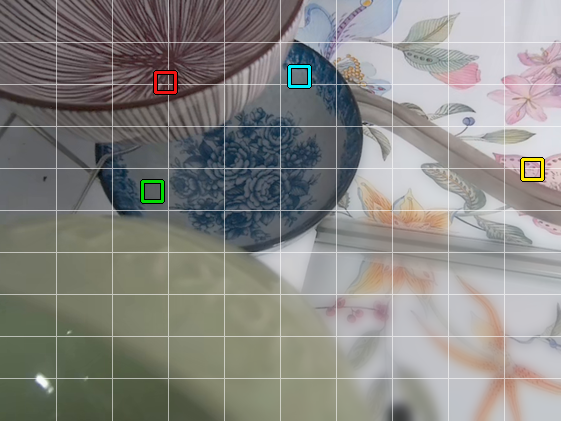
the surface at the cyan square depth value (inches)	8.9
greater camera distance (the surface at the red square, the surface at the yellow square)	surface at the yellow square
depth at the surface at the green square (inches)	8.5
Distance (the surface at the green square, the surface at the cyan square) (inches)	3.7
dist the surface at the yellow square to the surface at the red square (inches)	15.5
